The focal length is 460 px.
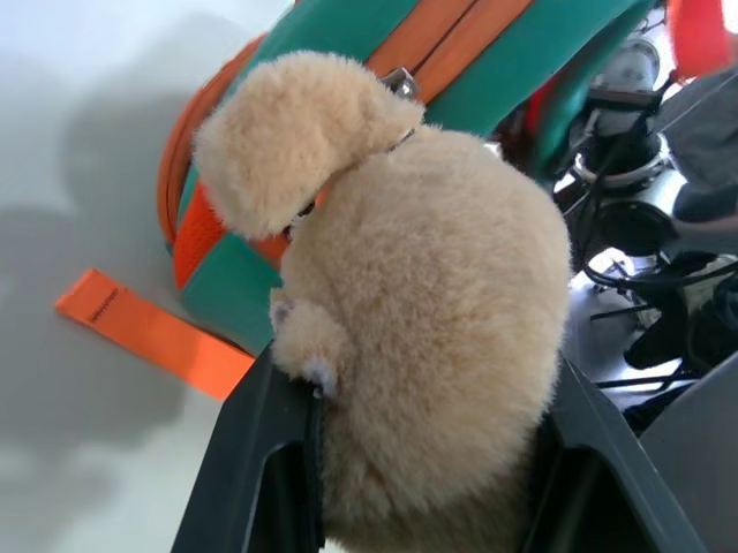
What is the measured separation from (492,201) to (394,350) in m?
0.028

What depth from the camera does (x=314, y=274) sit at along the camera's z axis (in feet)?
0.245

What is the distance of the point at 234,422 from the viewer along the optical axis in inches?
2.48

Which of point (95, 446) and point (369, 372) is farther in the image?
point (95, 446)

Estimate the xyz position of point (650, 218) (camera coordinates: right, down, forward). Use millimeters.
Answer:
(211, -45, 338)

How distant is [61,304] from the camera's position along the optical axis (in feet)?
0.664

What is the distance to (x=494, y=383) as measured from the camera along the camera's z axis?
2.37 inches

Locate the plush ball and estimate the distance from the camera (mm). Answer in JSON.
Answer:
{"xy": [426, 370], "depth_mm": 61}

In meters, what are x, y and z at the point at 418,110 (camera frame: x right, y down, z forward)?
(0.009, -0.030, 0.082)

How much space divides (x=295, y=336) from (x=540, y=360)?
3.5 centimetres

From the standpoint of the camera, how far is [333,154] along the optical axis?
0.076m

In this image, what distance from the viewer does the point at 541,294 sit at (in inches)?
2.57

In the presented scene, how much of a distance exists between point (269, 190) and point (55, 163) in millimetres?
224

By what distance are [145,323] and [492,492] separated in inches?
7.81

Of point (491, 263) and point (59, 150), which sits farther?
point (59, 150)

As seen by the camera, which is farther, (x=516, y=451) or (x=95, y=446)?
(x=95, y=446)

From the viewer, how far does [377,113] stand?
0.077m

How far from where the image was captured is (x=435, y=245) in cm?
6.7
